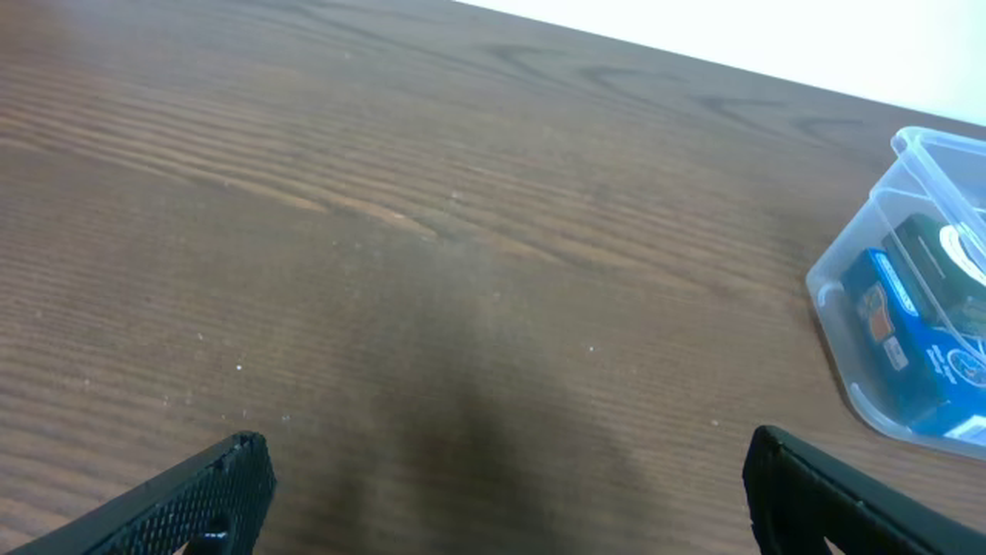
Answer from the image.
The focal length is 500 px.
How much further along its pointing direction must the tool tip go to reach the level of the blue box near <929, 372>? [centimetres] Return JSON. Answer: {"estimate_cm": 10.3}
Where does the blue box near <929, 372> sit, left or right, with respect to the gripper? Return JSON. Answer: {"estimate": "right"}
